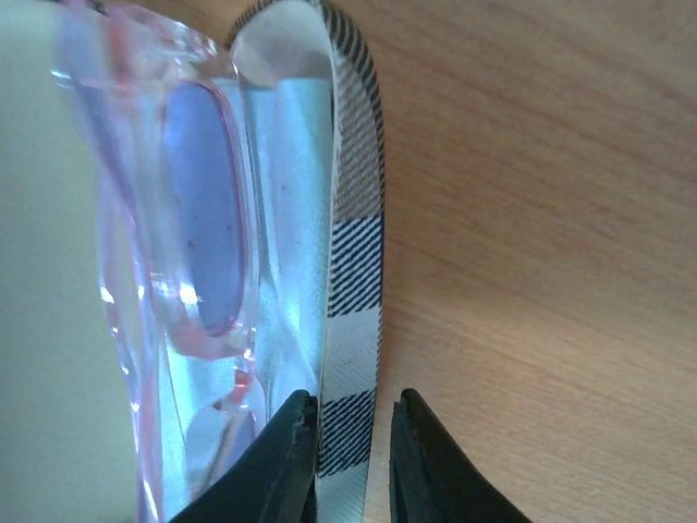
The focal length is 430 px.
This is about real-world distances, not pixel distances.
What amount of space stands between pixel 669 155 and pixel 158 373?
0.500ft

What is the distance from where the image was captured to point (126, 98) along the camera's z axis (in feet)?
0.377

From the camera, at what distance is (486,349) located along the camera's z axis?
0.395 feet

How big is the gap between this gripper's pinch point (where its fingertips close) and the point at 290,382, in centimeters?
2.8

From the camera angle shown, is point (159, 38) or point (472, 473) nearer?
point (472, 473)

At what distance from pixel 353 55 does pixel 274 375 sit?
0.087 m

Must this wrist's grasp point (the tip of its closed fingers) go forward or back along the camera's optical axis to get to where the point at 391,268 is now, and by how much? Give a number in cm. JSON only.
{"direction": "forward", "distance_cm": 2.3}

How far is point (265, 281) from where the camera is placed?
115 mm

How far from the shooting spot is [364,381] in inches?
3.17

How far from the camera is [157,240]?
0.120 m

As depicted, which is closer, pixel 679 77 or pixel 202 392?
pixel 679 77

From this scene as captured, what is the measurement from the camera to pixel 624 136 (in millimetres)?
102

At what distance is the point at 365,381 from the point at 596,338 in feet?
0.239

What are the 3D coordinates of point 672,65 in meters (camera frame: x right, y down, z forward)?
(0.075, -0.044, 0.097)

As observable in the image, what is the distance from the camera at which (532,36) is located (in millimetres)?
100

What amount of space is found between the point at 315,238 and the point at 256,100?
37 mm

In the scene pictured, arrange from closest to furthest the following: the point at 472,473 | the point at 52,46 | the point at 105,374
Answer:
the point at 472,473, the point at 52,46, the point at 105,374

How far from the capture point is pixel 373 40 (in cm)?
10.6

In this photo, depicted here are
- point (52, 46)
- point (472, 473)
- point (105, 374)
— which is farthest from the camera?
point (105, 374)

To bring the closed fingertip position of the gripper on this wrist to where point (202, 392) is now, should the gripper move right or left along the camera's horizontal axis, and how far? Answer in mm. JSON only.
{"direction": "left", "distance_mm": 45}

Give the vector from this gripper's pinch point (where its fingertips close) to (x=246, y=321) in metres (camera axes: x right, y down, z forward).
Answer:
(-0.030, -0.015, 0.024)

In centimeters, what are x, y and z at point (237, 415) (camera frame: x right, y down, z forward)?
(-3.3, 4.7, 12.7)

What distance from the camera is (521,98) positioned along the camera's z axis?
10.4 cm

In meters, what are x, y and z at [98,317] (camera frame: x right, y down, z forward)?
(-0.081, 0.019, 0.137)

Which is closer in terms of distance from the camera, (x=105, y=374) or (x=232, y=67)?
(x=232, y=67)

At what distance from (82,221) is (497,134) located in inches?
4.82

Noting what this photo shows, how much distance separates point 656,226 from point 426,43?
73mm
